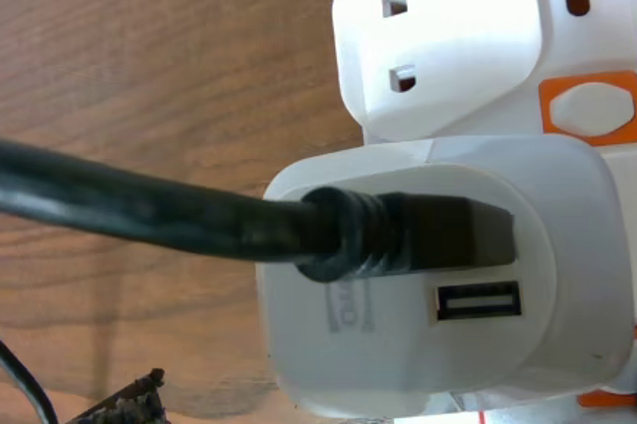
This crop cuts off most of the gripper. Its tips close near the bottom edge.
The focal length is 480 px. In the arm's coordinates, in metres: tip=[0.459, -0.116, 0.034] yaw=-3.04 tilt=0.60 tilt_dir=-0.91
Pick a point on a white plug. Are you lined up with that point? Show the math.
White plug: at (474, 339)
Where the gripper would land, going straight down: (388, 408)
Offset right in the image ~ 0.020 m
Offset up in the image ~ 0.016 m
Image right, in the arm's axes = (cos(yaw), sin(yaw)) = (cos(-3.04), sin(-3.04)) = (-0.995, -0.101)
Image up, in the arm's axes = (-sin(yaw), cos(yaw)) = (0.101, -0.995)
Move = offset right * image right + offset up * image up = 0.020 * (-0.995, -0.101) + 0.016 * (0.101, -0.995) = (-0.018, -0.018) m
Goal = tip + move = (0.459, -0.116) + (-0.018, -0.018) = (0.441, -0.134) m
Length of the move = sqrt((-0.018)**2 + (-0.018)**2) = 0.025 m
Lined up (within 0.02 m)? 0.025 >= 0.02, so no
